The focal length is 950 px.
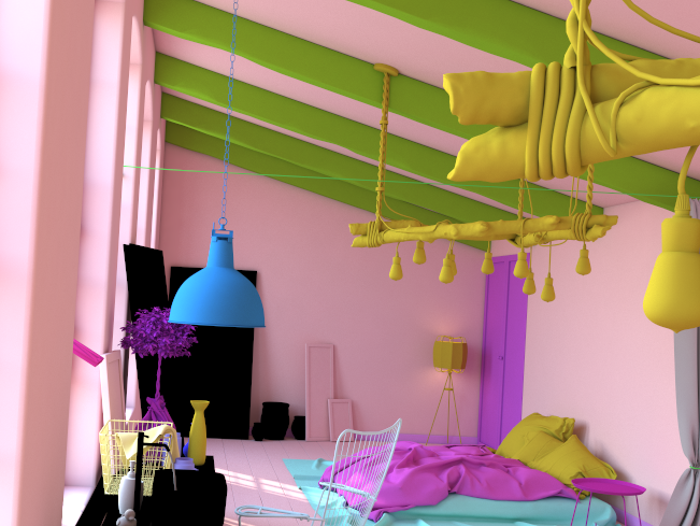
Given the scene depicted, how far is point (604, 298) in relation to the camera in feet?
31.2

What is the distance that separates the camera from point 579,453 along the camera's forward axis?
9.04 meters

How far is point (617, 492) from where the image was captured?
26.1 feet

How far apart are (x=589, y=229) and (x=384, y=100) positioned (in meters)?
1.86

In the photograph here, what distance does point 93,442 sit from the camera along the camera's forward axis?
212 inches

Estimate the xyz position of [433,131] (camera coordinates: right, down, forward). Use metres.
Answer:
(0.75, -1.19, 8.74)

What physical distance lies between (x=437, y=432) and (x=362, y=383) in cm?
123

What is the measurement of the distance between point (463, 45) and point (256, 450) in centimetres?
663

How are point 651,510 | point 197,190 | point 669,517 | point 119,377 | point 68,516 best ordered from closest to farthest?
1. point 68,516
2. point 119,377
3. point 669,517
4. point 651,510
5. point 197,190

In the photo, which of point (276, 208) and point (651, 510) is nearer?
point (651, 510)

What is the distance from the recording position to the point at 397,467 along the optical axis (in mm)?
8639

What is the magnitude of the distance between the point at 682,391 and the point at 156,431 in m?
4.35

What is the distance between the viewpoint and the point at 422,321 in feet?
43.0

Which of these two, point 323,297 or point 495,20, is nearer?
point 495,20

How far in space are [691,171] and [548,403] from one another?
156 inches

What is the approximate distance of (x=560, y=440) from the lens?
9.70 metres

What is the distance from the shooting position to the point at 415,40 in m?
6.45

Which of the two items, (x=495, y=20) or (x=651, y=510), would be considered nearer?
(x=495, y=20)

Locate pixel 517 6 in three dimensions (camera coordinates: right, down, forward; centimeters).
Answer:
(92, -140, 534)

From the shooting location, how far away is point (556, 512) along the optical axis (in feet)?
28.0

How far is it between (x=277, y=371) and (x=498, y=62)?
7.21 metres

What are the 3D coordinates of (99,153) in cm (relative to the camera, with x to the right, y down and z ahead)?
(-145, -64, 545)

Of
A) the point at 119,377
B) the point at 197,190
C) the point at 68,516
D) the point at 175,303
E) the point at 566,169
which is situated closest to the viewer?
the point at 566,169
